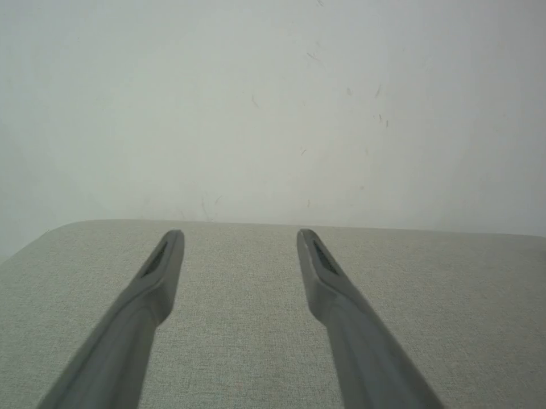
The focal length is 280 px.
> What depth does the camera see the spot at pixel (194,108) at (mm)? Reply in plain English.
The spot at pixel (194,108) sits 601 mm from the camera.
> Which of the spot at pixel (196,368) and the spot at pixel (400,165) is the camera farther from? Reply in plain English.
In this photo, of the spot at pixel (196,368) and the spot at pixel (400,165), the more distant one is the spot at pixel (400,165).
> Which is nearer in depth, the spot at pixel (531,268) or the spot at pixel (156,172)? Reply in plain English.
From the camera's viewpoint, the closer of the spot at pixel (531,268) and the spot at pixel (156,172) is the spot at pixel (531,268).
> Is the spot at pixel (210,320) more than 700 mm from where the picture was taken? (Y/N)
N.
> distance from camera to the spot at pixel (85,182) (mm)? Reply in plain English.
The distance between the lens and the spot at pixel (85,182) is 655 mm.
